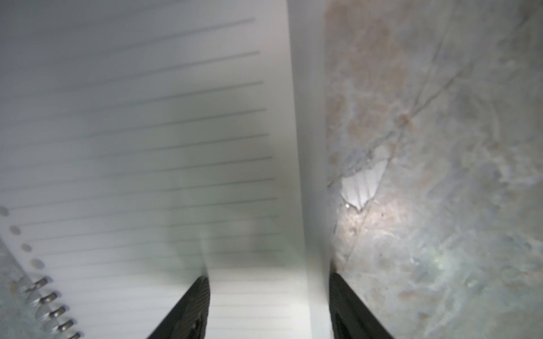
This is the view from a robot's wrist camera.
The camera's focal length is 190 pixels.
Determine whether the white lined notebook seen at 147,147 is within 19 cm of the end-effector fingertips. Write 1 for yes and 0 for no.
1

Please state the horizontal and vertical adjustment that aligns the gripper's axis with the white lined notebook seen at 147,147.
left by 5.2 cm / up by 6.0 cm

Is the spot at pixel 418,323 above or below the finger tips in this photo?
below

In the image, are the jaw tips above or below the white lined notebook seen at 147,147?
below

